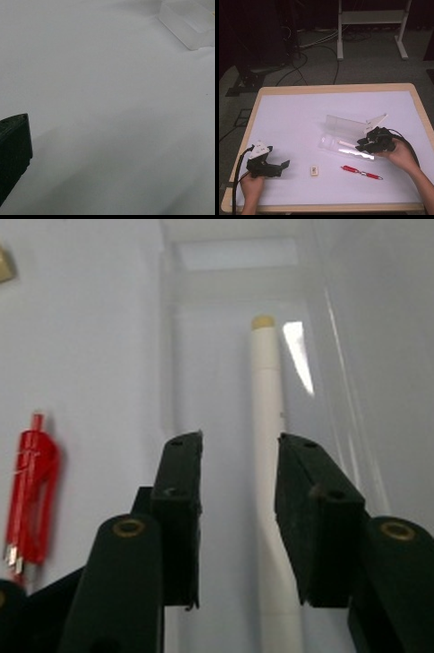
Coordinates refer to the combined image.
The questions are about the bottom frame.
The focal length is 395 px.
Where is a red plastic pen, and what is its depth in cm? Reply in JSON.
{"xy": [33, 491], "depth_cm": 14.7}
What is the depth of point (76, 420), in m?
0.167
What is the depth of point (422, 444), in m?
0.159
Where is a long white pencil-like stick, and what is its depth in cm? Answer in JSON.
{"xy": [266, 400], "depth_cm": 15.4}
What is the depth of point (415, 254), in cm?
19.8
